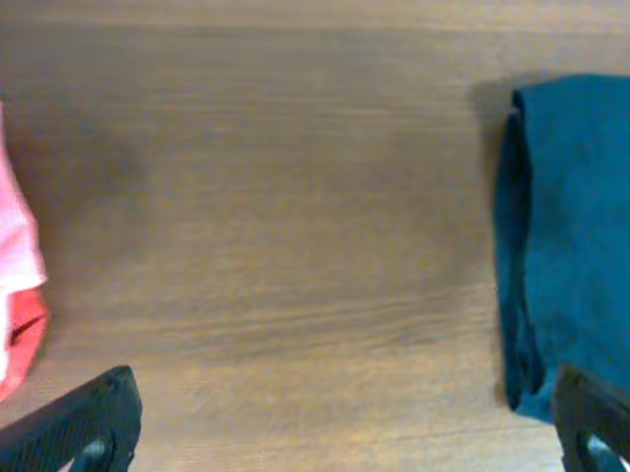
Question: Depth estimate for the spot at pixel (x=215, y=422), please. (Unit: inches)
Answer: 11.3 in

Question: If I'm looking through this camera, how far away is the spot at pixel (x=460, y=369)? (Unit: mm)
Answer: 298 mm

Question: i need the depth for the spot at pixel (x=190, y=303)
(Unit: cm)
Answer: 30.7 cm

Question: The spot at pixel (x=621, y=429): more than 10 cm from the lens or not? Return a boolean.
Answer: false

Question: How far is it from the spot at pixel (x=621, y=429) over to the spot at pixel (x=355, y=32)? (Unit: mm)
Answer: 378 mm

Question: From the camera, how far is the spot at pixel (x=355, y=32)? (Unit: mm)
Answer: 378 mm

